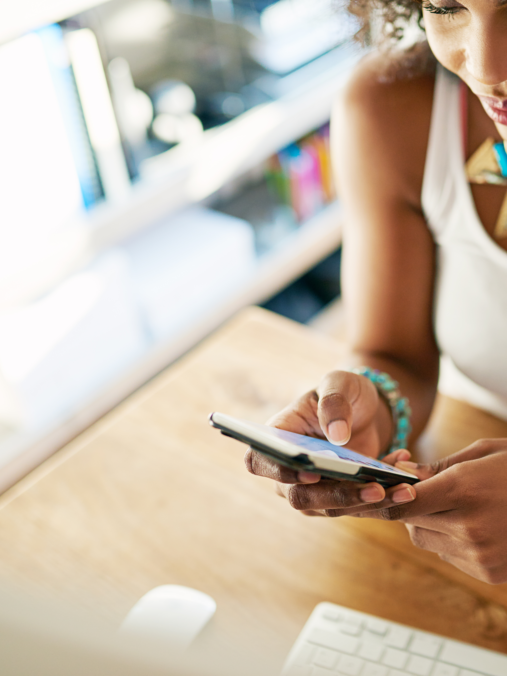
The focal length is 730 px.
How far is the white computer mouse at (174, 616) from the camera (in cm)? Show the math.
Edges: (119, 630), (215, 602)
True span ≈ 9.0 cm
Span in the image = √((215 − 119)² + (630 − 602)²) = 100 px
Depth = focal length × true span / span in the image = 730 × 9.0 / 100 = 65.7 cm
